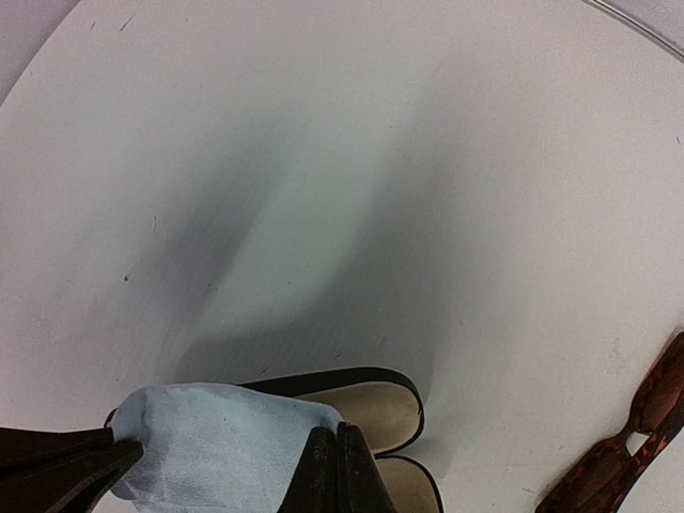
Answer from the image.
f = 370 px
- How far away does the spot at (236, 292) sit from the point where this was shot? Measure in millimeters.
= 198
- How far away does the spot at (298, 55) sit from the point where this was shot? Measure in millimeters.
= 229
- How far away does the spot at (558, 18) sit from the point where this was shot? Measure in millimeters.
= 211
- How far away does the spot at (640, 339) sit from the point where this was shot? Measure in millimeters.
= 160
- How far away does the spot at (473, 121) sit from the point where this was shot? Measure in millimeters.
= 201
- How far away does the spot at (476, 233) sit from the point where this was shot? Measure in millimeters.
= 187
